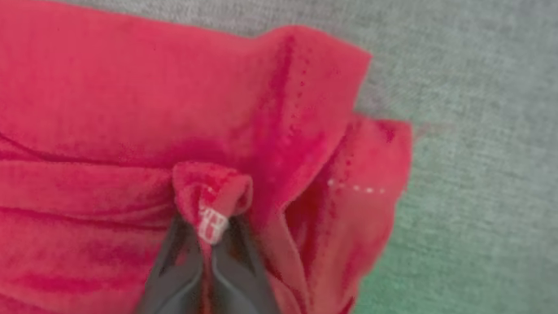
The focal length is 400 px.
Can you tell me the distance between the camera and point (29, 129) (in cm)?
8.6

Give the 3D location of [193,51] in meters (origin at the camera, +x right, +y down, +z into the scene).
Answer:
(-0.019, -0.024, 0.089)

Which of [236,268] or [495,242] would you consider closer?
[236,268]

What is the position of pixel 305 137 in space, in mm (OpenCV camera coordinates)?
(5, -4, 88)

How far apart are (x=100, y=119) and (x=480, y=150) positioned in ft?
0.294

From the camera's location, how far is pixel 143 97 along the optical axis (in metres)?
0.088

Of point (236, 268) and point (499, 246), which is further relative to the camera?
point (499, 246)

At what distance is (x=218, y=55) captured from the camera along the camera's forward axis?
90 millimetres

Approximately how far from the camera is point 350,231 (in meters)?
0.091

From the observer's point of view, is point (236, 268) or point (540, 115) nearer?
point (236, 268)

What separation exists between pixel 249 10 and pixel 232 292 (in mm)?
66

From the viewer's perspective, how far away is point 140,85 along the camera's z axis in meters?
0.088

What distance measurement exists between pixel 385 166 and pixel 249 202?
0.029 metres

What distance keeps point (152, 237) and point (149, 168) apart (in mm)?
16

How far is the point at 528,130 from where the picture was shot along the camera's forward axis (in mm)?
107

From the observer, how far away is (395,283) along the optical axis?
4.08 inches

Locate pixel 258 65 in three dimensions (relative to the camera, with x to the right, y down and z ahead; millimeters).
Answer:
(-5, -20, 89)

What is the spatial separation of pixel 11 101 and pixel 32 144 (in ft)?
0.038

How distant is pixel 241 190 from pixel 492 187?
0.061m

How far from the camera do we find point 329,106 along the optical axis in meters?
0.088

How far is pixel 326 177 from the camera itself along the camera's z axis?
8.9 centimetres
